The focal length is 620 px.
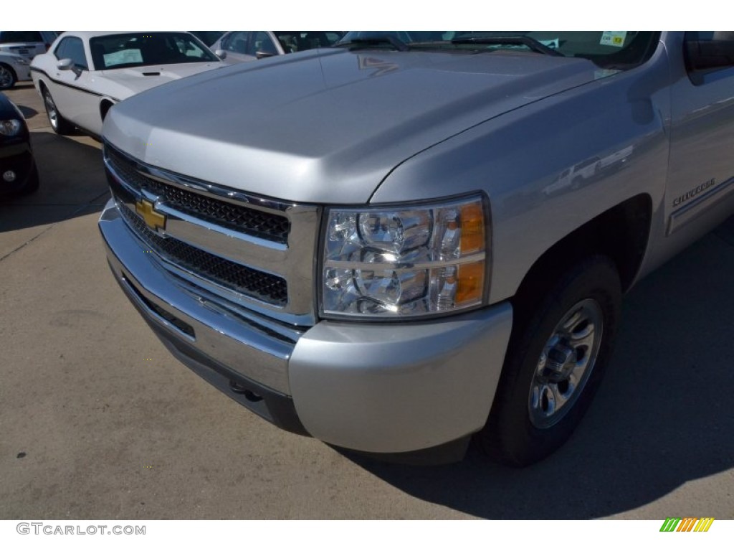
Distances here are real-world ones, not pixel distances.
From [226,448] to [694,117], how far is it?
2.37 m

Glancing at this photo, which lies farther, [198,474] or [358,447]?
[198,474]

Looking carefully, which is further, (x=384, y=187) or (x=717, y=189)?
(x=717, y=189)

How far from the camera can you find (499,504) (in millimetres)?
2320

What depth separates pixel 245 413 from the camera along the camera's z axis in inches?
111

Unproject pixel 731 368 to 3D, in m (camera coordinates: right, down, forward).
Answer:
(1.77, 0.45, 3.01)

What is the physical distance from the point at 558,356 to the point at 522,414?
1.05 feet

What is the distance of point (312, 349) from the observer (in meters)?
1.76

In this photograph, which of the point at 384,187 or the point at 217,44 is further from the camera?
the point at 217,44

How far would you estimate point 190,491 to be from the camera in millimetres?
2402

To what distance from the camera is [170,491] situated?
241 cm

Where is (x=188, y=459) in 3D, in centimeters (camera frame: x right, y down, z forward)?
(-74, 76, 257)

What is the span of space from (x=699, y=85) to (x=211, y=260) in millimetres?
2101

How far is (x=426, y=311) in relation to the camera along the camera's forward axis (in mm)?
1765

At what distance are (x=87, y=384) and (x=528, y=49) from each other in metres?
2.60

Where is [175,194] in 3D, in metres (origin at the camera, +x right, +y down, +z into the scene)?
(-0.68, -0.29, 2.19)

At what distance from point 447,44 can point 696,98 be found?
1.13 meters

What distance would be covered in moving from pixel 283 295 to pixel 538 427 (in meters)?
1.17

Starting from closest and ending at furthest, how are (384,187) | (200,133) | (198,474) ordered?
(384,187) → (200,133) → (198,474)

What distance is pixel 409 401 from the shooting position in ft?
5.79

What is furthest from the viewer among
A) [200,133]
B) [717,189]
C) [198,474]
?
[717,189]

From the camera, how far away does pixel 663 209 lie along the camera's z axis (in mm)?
2551

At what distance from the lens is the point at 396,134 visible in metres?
1.87
